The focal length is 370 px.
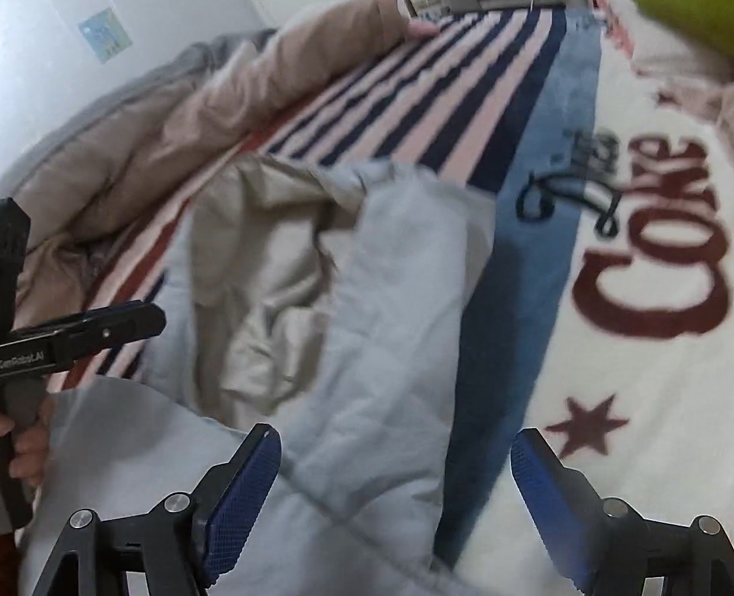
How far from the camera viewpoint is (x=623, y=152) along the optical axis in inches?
8.69

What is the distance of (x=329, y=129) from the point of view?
1.474ft

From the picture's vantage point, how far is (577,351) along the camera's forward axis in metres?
0.155

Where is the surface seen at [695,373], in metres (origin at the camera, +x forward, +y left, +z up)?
(0.116, -0.153, -0.031)

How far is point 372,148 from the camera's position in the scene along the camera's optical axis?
0.364m

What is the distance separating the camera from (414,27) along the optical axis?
0.658m

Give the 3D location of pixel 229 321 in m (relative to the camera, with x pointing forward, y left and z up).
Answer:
(0.244, 0.096, -0.015)

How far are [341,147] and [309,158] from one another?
0.139ft

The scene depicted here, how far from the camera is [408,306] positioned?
158mm

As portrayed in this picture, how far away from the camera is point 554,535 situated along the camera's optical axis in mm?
64

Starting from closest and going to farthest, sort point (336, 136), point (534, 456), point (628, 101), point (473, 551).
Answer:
point (534, 456)
point (473, 551)
point (628, 101)
point (336, 136)

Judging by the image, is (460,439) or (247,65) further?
(247,65)

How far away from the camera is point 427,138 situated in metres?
0.336

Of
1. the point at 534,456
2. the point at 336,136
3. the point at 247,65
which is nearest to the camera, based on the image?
the point at 534,456

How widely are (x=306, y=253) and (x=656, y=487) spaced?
24.4cm

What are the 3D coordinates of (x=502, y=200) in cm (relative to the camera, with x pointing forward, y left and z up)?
(24.1, -9.5, 7.1)

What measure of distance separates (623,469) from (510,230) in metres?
0.159

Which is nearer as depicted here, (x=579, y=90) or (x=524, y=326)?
(x=524, y=326)

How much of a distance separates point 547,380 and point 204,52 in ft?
2.841

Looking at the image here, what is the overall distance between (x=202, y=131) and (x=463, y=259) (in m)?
0.607

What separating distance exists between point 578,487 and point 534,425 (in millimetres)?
82

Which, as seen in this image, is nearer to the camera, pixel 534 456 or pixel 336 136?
pixel 534 456

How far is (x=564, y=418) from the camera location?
0.139 metres
